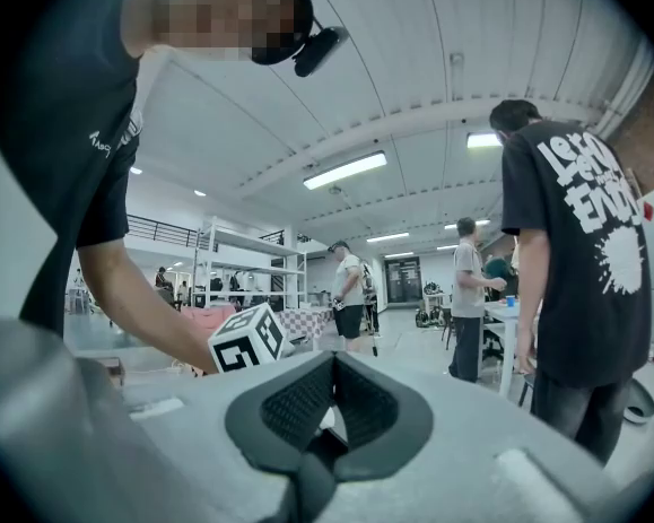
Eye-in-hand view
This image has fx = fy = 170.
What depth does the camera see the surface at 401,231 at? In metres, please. 5.200 m.
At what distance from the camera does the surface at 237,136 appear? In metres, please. 1.845 m.
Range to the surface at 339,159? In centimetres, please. 244.1 cm.
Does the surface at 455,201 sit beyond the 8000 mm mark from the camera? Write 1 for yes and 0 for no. 0
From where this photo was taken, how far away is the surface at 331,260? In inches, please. 230.5 in.
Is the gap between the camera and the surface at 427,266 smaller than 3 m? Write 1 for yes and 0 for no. 0
